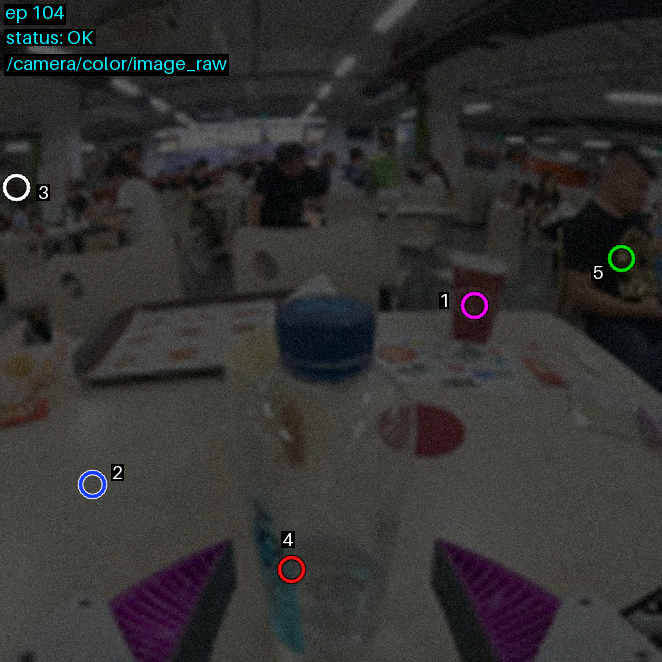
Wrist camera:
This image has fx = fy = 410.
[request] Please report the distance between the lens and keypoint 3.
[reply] 495.0 cm.
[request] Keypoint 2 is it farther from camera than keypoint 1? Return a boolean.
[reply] False
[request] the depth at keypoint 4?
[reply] 13.5 cm.
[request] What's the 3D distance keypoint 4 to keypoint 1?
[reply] 52.1 cm.
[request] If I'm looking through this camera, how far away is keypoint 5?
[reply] 118.7 cm.
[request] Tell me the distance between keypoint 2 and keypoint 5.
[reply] 158.5 cm.
